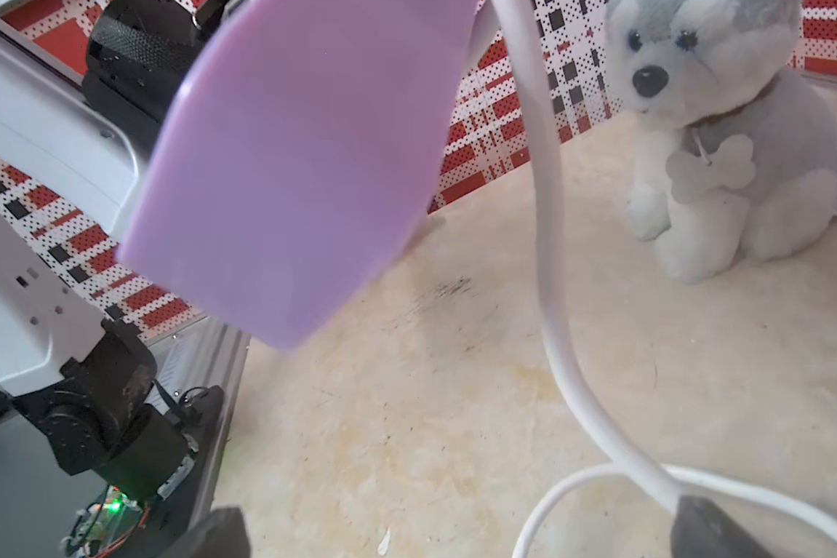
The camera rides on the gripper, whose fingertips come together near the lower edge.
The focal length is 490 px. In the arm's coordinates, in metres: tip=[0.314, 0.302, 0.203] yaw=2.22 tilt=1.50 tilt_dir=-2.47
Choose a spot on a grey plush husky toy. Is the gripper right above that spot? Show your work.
Grey plush husky toy: pixel (726, 89)
Going straight down, the gripper lands at: (457, 546)
Gap right in the picture ≈ 0.163 m
Gap up in the picture ≈ 0.255 m
Picture right, in the arm's axes = (cos(yaw), sin(yaw)) = (cos(2.22), sin(2.22)) = (-0.605, 0.797)
Picture up, in the arm's axes = (-sin(yaw), cos(yaw)) = (-0.797, -0.605)
Move = gap right * picture right + gap up * picture up = 0.163 * (-0.605, 0.797) + 0.255 * (-0.797, -0.605) = (-0.302, -0.024) m
Goal = tip + move = (0.314, 0.302) + (-0.302, -0.024) = (0.012, 0.278) m
Length of the move = sqrt((-0.302)^2 + (-0.024)^2) = 0.303 m
Lined up (within 0.02 m)? 0.303 >= 0.02, so no
